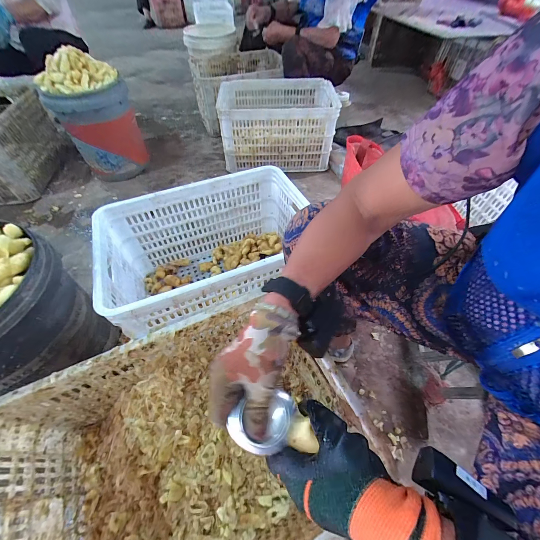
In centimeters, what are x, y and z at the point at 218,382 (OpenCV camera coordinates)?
(-5.0, 10.8, 24.9)

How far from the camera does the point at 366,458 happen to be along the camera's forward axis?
214mm

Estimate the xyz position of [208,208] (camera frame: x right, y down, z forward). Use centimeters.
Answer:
(-18.8, -18.6, 78.5)

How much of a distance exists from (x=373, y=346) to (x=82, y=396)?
2.252ft

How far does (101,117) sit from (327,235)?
1113 millimetres

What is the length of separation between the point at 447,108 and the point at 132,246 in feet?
2.60

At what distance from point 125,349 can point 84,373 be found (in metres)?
0.07

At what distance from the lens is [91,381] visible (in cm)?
45.1

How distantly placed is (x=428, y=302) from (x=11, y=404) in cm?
67.6

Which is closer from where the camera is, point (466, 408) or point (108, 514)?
point (108, 514)

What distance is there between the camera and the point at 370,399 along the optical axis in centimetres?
64.2

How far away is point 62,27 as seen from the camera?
1.17m

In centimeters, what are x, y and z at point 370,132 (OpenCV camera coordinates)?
(52.9, -71.8, 134.9)

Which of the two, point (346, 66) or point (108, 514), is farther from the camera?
point (346, 66)

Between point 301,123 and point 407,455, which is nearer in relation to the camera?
point 407,455

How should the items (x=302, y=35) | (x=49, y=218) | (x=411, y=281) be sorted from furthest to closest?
(x=302, y=35) > (x=49, y=218) > (x=411, y=281)

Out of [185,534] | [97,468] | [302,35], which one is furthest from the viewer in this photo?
[302,35]

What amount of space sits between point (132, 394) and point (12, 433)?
0.17 metres

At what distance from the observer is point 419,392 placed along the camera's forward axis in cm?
63.9

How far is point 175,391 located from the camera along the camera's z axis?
50.5cm

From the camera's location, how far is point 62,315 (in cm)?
50.8

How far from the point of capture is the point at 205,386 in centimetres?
54.8

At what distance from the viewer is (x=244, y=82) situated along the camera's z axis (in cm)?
120.9
